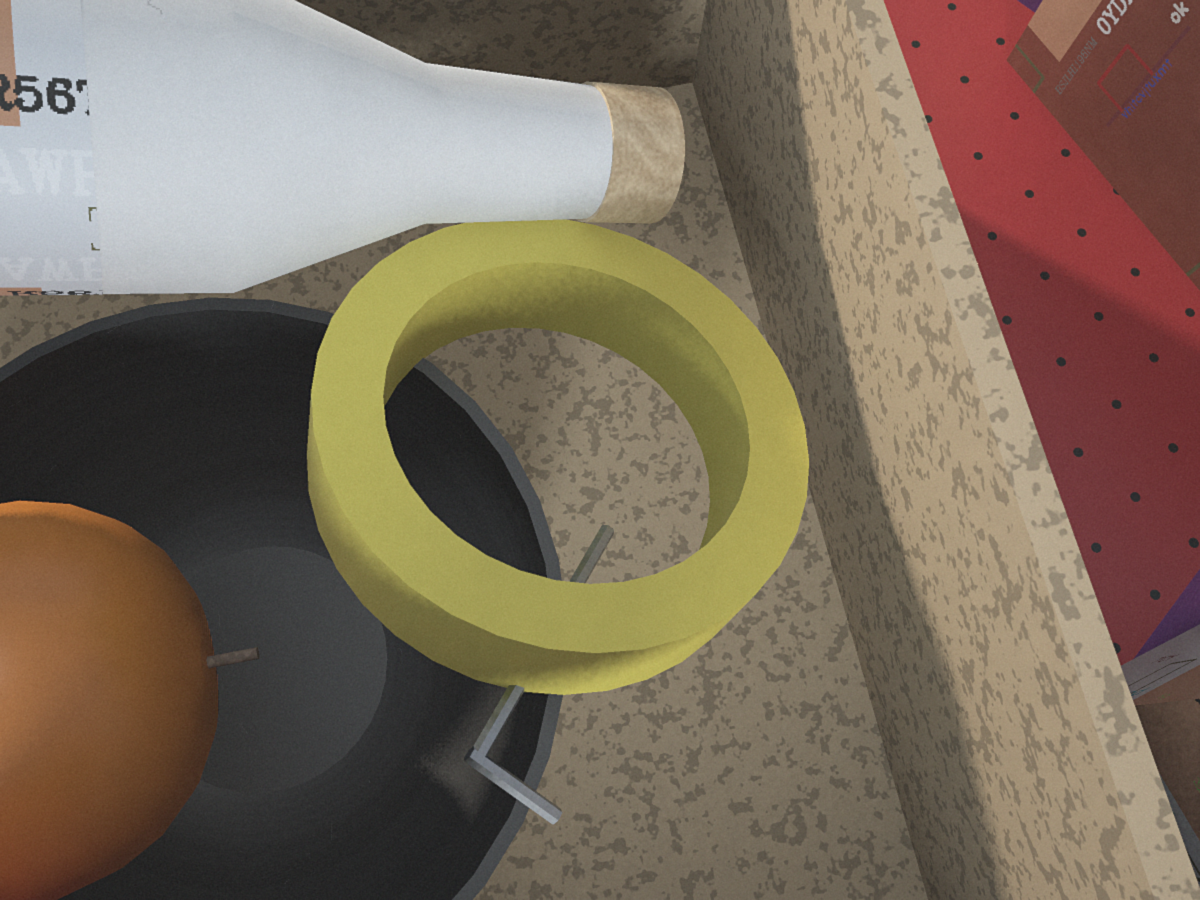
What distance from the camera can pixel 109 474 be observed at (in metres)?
0.266

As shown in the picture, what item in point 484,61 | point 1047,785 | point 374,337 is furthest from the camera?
point 484,61

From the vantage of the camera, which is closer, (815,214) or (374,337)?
(374,337)

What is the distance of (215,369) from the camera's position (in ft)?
0.848

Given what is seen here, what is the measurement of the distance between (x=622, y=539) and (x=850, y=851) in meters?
0.098

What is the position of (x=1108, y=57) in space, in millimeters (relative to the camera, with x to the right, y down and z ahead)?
(144, -111, 299)

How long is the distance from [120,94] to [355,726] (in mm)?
162

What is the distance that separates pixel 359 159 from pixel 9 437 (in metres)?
0.119

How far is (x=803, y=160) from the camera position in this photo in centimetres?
24.0

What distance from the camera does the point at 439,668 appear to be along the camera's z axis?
0.878 feet

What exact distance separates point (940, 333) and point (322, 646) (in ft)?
0.567

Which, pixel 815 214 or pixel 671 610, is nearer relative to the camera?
pixel 671 610

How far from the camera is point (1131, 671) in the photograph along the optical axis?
0.265m

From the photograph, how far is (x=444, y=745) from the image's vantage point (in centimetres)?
25.7

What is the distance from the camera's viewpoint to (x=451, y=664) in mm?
203

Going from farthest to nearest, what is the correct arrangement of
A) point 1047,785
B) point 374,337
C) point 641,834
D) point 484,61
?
point 484,61 > point 641,834 > point 374,337 > point 1047,785

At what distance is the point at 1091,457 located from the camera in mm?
299

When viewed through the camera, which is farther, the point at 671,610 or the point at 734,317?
the point at 734,317

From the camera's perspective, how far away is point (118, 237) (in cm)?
17.8

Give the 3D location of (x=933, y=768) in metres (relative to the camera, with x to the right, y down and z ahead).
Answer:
(0.075, 0.072, 0.238)

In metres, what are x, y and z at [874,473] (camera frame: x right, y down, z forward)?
(0.061, 0.005, 0.236)

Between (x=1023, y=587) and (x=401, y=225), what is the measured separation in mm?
134

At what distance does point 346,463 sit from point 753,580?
0.080 metres
